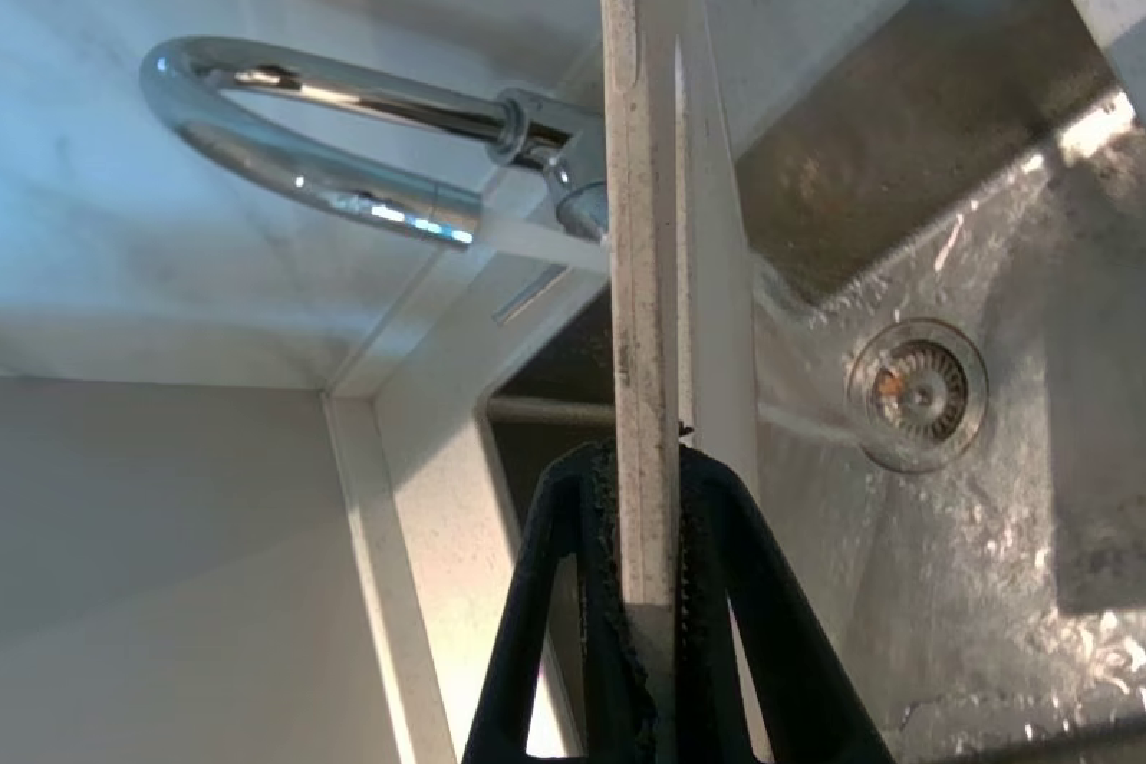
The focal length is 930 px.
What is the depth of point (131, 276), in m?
0.658
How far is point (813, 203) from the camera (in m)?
0.623
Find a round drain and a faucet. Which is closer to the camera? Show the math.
Round drain: at (916, 374), depth ~ 69.4 cm
Faucet: at (539, 134), depth ~ 54.4 cm
Comparison: 54.4 < 69.4
Answer: faucet
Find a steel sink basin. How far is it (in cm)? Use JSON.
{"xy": [1120, 618], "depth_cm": 58.3}
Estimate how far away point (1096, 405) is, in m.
0.595
